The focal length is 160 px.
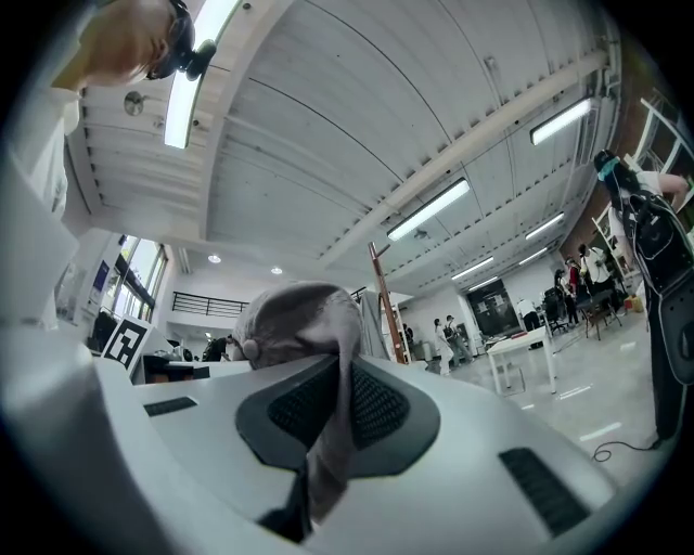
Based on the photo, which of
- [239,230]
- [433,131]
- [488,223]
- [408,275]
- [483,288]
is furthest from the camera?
[483,288]

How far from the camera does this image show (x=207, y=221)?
1.68 m

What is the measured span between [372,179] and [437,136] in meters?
0.90

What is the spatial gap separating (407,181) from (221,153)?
2090mm

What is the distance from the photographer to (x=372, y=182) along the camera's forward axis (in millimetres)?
1840

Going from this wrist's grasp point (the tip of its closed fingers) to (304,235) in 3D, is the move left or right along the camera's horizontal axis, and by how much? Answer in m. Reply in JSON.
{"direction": "left", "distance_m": 0.666}

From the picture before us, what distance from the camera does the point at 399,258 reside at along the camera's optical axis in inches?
141.19

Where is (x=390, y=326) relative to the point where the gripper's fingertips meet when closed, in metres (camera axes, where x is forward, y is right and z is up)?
(0.591, 0.204, -0.189)

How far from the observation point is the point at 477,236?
3.14m

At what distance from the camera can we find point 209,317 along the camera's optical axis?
5696mm

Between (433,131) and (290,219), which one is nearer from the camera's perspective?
(433,131)

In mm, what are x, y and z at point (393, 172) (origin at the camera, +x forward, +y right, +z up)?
(1743, 553, 1193)

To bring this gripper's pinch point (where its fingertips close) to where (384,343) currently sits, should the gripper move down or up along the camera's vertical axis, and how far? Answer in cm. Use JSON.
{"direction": "down", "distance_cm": 26.0}

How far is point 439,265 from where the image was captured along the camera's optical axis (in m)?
4.16

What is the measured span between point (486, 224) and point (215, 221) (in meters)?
4.85

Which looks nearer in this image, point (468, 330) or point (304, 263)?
point (304, 263)

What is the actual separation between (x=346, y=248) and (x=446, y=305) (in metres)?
4.70

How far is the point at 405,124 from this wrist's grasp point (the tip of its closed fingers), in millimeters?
1968

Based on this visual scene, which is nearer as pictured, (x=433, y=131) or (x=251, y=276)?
(x=433, y=131)

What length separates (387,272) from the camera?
415.0 cm

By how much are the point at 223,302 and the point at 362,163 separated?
772.9 centimetres

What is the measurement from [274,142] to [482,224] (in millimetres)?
3773

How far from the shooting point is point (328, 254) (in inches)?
114.98

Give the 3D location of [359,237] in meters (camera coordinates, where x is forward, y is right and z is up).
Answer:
(2.456, 0.194, 0.531)

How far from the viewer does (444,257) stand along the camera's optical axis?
12.366 ft

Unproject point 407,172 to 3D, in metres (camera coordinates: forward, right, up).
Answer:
(1.751, 0.736, 1.217)

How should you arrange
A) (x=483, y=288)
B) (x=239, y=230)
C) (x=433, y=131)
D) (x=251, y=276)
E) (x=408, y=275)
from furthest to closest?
1. (x=251, y=276)
2. (x=483, y=288)
3. (x=408, y=275)
4. (x=239, y=230)
5. (x=433, y=131)
